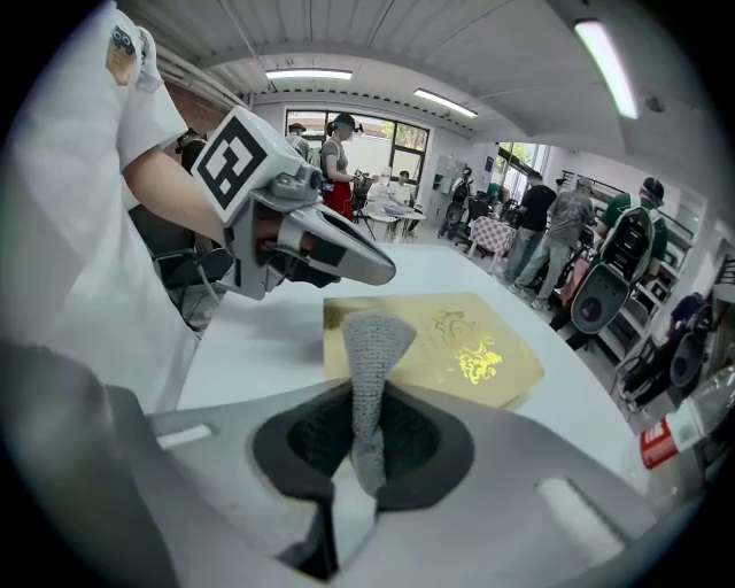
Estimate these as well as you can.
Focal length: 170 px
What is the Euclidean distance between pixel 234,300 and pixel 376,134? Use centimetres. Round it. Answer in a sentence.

The Euclidean distance from pixel 234,300 to pixel 376,134 measures 491 centimetres.

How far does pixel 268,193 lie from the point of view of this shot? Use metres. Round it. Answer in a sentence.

The camera sees pixel 268,193 at a depth of 0.11 metres.

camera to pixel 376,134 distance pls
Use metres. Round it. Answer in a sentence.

Measured from the camera, pixel 376,134 is 3.31 metres away.

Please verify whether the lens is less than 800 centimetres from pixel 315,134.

yes

